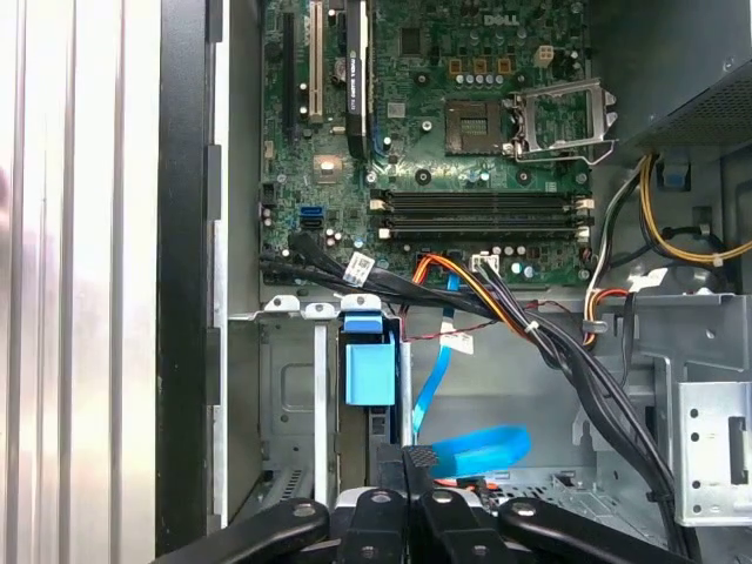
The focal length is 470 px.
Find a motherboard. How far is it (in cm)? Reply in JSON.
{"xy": [395, 161], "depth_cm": 34.6}
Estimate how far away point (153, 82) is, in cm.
37.0
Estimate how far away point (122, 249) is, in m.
0.36
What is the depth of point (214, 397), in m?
0.19
